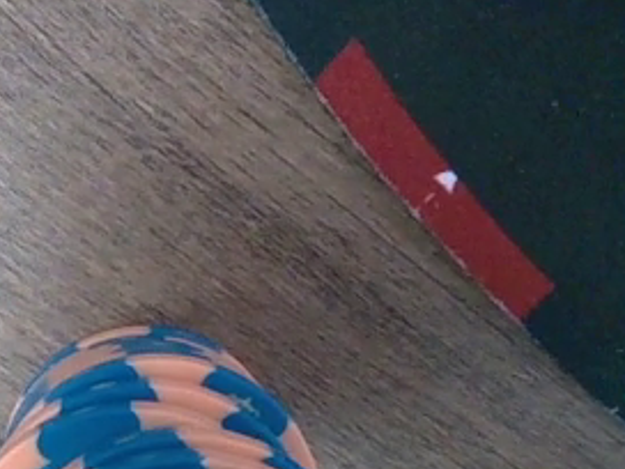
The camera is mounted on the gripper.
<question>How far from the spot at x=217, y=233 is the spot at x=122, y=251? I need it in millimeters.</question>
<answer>About 13 mm.</answer>
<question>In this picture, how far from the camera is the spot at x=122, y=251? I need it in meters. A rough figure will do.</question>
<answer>About 0.12 m.</answer>
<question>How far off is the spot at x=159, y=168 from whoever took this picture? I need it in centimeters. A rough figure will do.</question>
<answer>About 12 cm.</answer>
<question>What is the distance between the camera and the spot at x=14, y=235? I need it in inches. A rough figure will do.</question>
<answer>About 5 in.</answer>
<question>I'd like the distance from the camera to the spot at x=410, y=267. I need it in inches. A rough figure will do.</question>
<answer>About 5 in.</answer>
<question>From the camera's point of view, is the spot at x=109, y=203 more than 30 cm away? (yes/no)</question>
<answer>No.</answer>
